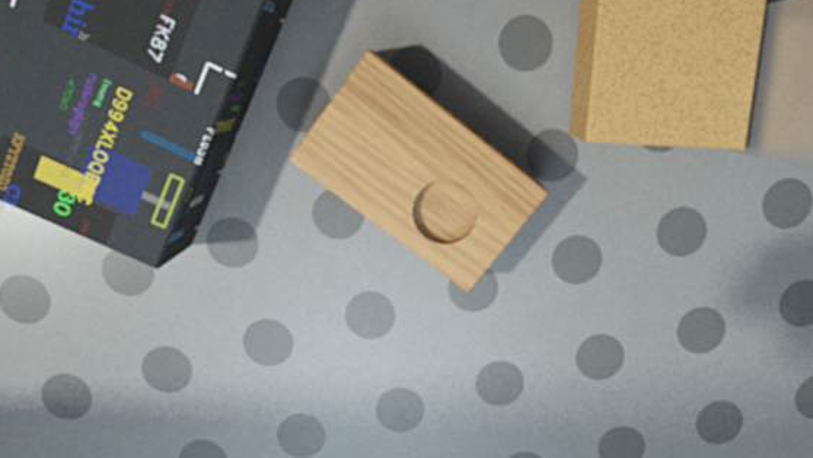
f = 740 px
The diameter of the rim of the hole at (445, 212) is 20 millimetres.
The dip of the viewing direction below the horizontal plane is 78°.
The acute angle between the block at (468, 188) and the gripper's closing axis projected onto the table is 38°.
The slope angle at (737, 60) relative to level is 0°.
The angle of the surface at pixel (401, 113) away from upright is 90°.
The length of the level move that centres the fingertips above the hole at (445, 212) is 29 millimetres.
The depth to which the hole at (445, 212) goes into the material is 4 millimetres.
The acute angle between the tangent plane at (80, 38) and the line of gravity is 90°.
